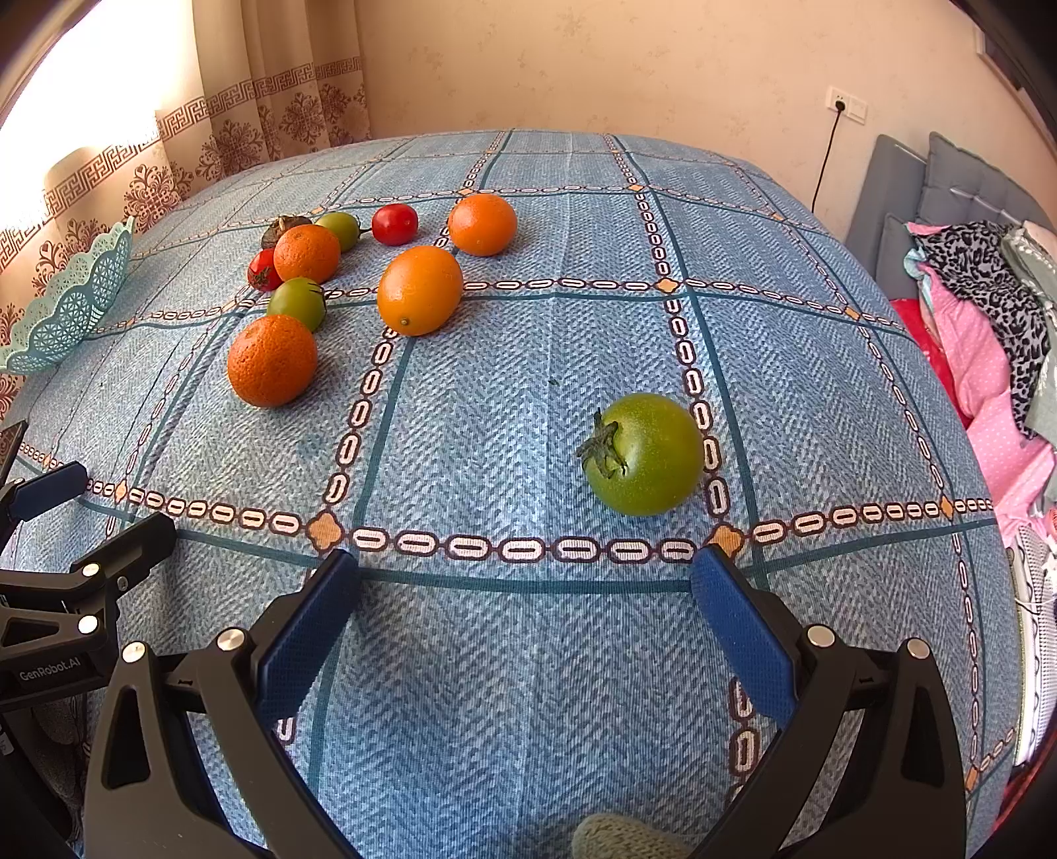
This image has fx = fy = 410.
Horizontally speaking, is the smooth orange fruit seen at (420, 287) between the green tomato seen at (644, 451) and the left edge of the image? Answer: yes
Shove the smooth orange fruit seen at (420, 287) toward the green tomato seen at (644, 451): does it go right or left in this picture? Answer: right
